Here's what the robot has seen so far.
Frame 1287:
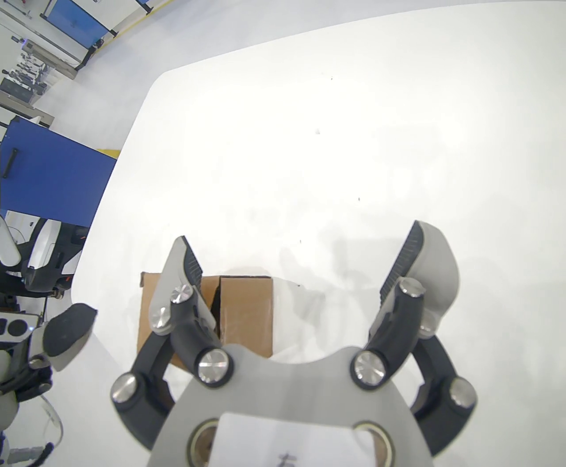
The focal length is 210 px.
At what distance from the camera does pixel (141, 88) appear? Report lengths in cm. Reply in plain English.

Close to 221.1 cm.

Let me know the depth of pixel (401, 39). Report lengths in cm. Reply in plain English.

Its depth is about 24.5 cm.

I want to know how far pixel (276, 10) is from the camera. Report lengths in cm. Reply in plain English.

Depth: 153.6 cm.

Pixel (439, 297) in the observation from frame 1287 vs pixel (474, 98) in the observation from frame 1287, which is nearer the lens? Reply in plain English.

It looks like pixel (439, 297) in the observation from frame 1287 is nearer.

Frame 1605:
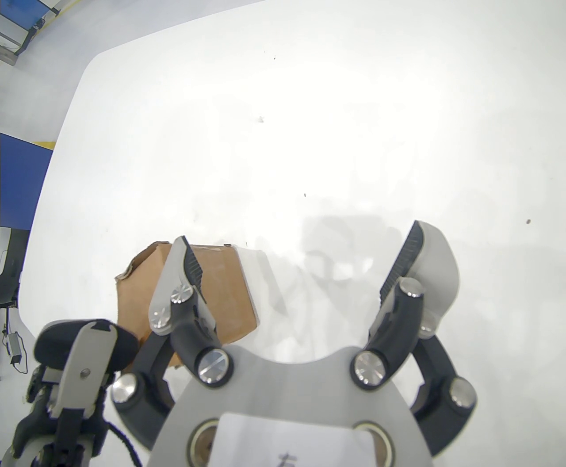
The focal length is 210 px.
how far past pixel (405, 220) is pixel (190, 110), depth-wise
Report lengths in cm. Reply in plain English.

The gap is 10.6 cm.

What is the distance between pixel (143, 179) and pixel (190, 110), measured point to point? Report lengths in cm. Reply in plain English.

~11.6 cm

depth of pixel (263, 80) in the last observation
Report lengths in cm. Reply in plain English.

It's 24.3 cm away.

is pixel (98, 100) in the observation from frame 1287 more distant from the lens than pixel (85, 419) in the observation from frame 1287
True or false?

True.

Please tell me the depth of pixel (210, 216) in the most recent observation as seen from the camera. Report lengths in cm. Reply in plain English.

I'd say 23.9 cm.

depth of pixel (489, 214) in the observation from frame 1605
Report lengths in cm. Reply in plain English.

It's 15.3 cm away.

